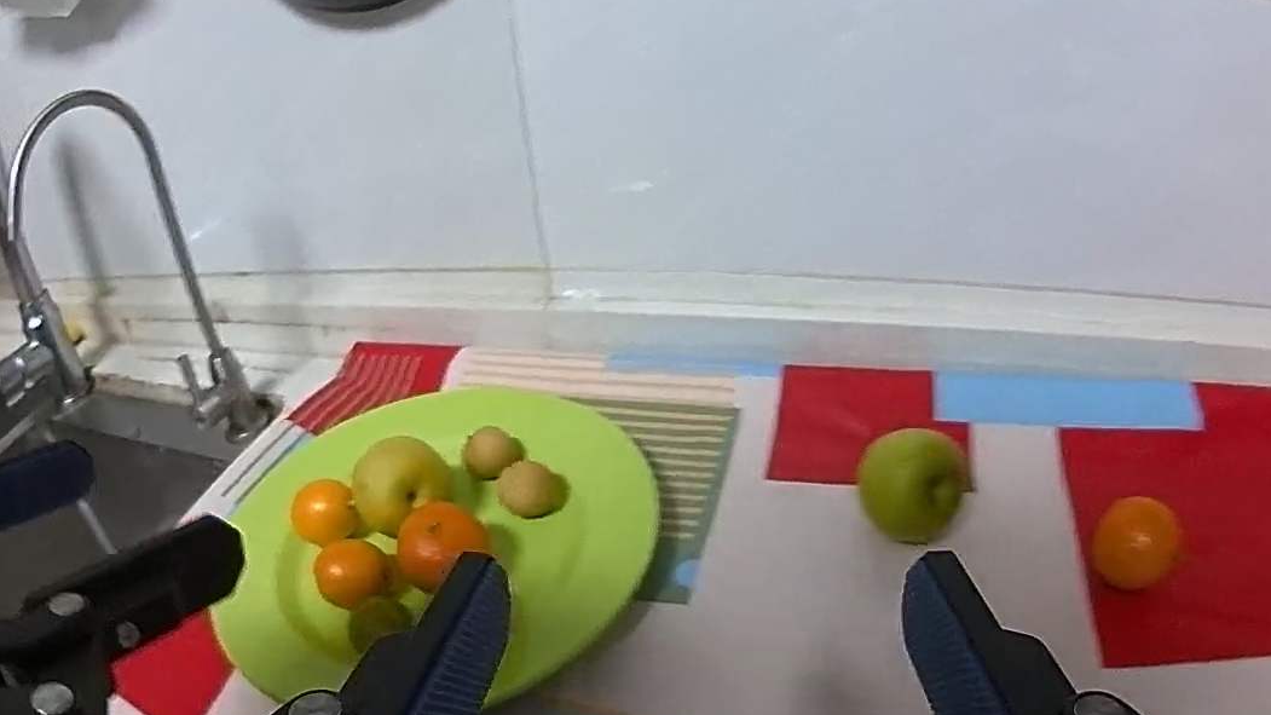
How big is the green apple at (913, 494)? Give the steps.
Actual size ≈ 5.1 cm
Edges: (913, 427), (913, 545)
Size in the image = 545 − 427 = 118 px
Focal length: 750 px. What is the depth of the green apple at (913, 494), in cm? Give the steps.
Distance = focal length × actual size / size in the image = 750 × 5.1 / 118 = 32.4 cm
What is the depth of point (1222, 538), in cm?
29.0
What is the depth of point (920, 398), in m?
0.391
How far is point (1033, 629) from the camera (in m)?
0.271
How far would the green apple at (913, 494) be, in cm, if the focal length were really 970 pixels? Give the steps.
Distance = focal length × actual size / size in the image = 970 × 5.1 / 118 = 41.9 cm
